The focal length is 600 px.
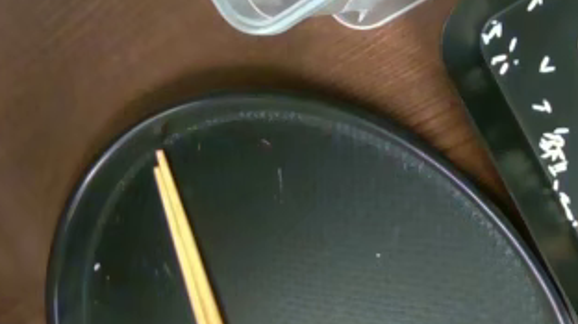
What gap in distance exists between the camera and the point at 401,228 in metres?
0.32

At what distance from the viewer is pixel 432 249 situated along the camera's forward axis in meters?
0.31

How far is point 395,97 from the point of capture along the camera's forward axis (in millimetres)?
310

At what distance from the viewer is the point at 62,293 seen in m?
0.45

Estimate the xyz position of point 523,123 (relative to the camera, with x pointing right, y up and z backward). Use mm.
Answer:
(114, 19, -278)

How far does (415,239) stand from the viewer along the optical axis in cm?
31.8

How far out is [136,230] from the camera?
41.6cm

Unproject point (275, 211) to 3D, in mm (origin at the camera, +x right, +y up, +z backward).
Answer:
(-6, -29, -359)

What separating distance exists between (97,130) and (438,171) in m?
0.23

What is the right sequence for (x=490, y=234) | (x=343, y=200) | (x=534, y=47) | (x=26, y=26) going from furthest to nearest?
(x=26, y=26) → (x=343, y=200) → (x=490, y=234) → (x=534, y=47)

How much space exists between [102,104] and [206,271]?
0.417ft

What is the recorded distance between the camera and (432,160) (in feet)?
0.98

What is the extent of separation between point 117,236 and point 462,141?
24.5 cm

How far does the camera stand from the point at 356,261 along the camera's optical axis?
1.110 feet

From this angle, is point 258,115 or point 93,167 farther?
point 93,167

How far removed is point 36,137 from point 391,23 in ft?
0.90

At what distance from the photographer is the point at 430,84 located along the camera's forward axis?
0.980ft

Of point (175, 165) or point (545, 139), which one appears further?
point (175, 165)

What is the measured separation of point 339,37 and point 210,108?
9.0 cm

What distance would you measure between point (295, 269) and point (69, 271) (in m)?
0.17

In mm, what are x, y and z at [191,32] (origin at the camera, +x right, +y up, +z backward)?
(-55, 76, -365)

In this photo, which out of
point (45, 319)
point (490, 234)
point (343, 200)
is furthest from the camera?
point (45, 319)

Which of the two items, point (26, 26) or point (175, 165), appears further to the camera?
point (26, 26)
